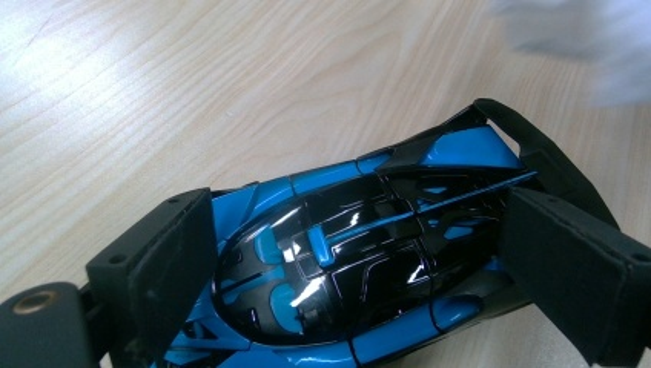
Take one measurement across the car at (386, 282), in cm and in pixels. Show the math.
Actual span ≈ 6.0 cm
Edges: (344, 163), (410, 349)
Span in the image = √((410 − 344)² + (349 − 163)²) = 197 px
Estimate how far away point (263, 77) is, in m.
0.17
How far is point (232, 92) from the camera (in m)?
0.17
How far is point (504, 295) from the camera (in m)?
0.09
